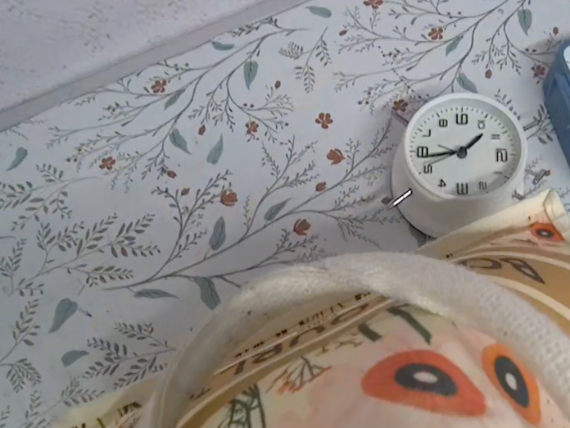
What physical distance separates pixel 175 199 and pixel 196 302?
0.095 m

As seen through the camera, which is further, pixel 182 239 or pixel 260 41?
pixel 260 41

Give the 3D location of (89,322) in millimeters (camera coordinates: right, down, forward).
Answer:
(-163, 88, 473)

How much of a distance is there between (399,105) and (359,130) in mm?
44

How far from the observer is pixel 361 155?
502mm

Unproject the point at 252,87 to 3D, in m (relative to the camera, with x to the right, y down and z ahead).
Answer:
(-0.029, -0.110, 0.551)

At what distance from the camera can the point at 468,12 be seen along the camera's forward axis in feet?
1.810

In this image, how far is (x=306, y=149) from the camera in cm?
51.3

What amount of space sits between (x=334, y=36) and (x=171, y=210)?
0.743 ft

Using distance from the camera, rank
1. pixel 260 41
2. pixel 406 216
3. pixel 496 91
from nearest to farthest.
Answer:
pixel 406 216, pixel 496 91, pixel 260 41

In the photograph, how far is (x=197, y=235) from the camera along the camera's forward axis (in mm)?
493

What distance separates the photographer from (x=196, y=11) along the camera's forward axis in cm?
59.7

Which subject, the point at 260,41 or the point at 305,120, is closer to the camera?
the point at 305,120

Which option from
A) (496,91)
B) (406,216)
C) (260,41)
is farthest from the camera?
(260,41)

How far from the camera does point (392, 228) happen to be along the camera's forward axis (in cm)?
46.8

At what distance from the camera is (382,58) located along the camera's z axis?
54.3 centimetres

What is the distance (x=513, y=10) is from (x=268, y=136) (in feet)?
0.883

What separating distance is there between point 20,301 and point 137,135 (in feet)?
0.569

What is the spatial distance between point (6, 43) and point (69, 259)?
0.204 m

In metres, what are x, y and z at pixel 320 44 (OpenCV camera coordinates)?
(0.037, -0.152, 0.561)

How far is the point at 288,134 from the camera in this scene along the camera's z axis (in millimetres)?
522

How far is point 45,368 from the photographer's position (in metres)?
0.463
